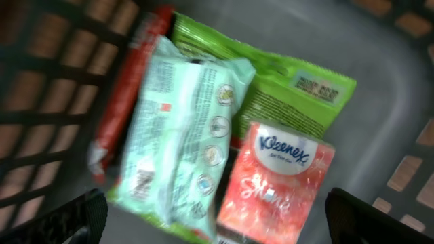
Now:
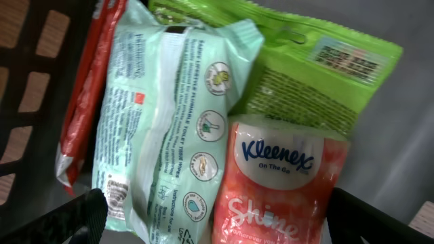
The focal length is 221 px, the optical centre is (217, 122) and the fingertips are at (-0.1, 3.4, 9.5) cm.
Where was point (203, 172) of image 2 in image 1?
[213, 159]
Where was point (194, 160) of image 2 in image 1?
[206, 150]
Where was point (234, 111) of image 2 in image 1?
[234, 118]
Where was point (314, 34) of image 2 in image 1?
[293, 68]
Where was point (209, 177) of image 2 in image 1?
[217, 162]
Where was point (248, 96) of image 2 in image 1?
[243, 109]
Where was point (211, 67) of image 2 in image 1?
[221, 88]
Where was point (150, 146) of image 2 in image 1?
[173, 141]
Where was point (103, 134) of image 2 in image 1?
[135, 133]
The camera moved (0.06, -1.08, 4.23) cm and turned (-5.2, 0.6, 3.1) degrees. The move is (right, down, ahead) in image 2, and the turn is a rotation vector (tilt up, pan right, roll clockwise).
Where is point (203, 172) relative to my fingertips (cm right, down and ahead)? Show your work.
In image 1: (213, 159)
Lens distortion: small
With the camera's turn undone = (213, 159) rotated by (5.2, -0.6, -3.1) degrees = (212, 139)
Parallax in y = 139 - 172 = -33 px
Pixels from centre = 139 - 122 = 17 px
Depth = (focal length * move down - pixels from centre * move ahead) / parallax = (221 * (-1.08) - 17 * 4.23) / (-33) = (-238.68 - 71.91) / (-33) = -310.59 / (-33) = 9.4 cm
Right of the camera = (x - centre x) * depth / focal length = (203 - 217) * 9.4 / 221 = -0.6 cm
Down from the camera = (y - centre y) * depth / focal length = (172 - 122) * 9.4 / 221 = 2.1 cm
From the fingertips = (right, down, depth) - fingertips = (-0.6, 2.1, 9.4) - (-0.1, 3.4, 9.5) = (-0.5, -1.3, -0.1) cm
Between the fingers? maybe
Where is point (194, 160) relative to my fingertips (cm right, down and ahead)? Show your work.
In image 1: (206, 150)
Lens distortion: small
With the camera's turn undone = (206, 150) rotated by (5.2, -0.6, -3.1) degrees = (205, 130)
Parallax in y = 130 - 160 = -30 px
Pixels from centre = 130 - 122 = 8 px
Depth = (focal length * move down - pixels from centre * move ahead) / parallax = (221 * (-1.08) - 8 * 4.23) / (-30) = (-238.68 - 33.84) / (-30) = -272.52 / (-30) = 9.1 cm
Right of the camera = (x - centre x) * depth / focal length = (194 - 217) * 9.1 / 221 = -0.9 cm
Down from the camera = (y - centre y) * depth / focal length = (160 - 122) * 9.1 / 221 = 1.6 cm
From the fingertips = (right, down, depth) - fingertips = (-0.9, 1.6, 9.1) - (-0.1, 3.4, 9.5) = (-0.8, -1.8, -0.4) cm
Between the fingers? no
